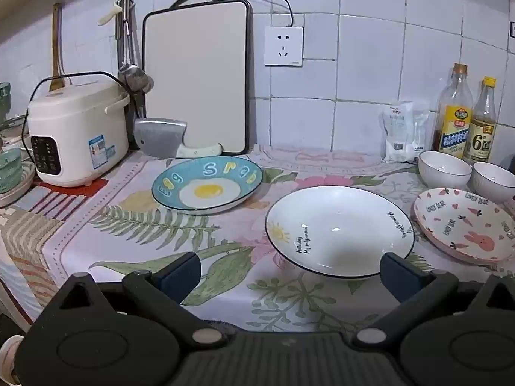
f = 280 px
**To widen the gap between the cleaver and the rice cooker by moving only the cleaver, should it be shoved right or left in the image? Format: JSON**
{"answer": "right"}

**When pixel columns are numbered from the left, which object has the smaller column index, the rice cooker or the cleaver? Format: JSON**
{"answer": "the rice cooker"}

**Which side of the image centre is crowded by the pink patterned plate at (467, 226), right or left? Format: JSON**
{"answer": "right"}

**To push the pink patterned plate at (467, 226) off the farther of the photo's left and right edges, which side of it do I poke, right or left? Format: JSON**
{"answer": "right"}

